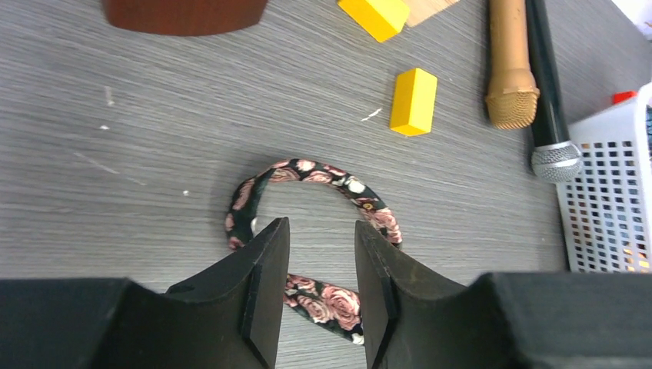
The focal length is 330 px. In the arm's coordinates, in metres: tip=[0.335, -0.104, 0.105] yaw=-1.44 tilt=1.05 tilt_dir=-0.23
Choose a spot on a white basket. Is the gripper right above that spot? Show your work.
White basket: at (605, 197)
Going straight down, the gripper lands at: (251, 220)
Gap right in the image ≈ 0.395 m
Gap up in the image ≈ 0.020 m
Image right, in the arm's axes = (cos(yaw), sin(yaw)) = (cos(-1.44), sin(-1.44)) = (0.130, -0.991)
Image up, in the arm's axes = (-sin(yaw), cos(yaw)) = (0.991, 0.130)
Move = gap right × image right + gap up × image up = 0.395 × (0.130, -0.991) + 0.020 × (0.991, 0.130) = (0.071, -0.389) m
Goal = tip + move = (0.335, -0.104) + (0.071, -0.389) = (0.406, -0.493) m
Length of the move = √(0.071² + (-0.389)²) = 0.395 m
Lined up (within 0.02 m)? 0.395 ≥ 0.02, so no
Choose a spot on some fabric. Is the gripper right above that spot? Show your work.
Fabric: at (327, 303)
Going straight down, the gripper lands at: (251, 220)
Gap right in the image ≈ 0.057 m
Gap up in the image ≈ -0.062 m
Image right, in the arm's axes = (cos(yaw), sin(yaw)) = (cos(-1.44), sin(-1.44)) = (0.130, -0.991)
Image up, in the arm's axes = (-sin(yaw), cos(yaw)) = (0.991, 0.130)
Move = gap right × image right + gap up × image up = 0.057 × (0.130, -0.991) + (-0.062) × (0.991, 0.130) = (-0.054, -0.065) m
Goal = tip + move = (0.335, -0.104) + (-0.054, -0.065) = (0.281, -0.169) m
Length of the move = √((-0.054)² + (-0.065)²) = 0.085 m
Lined up (within 0.02 m)? 0.085 ≥ 0.02, so no
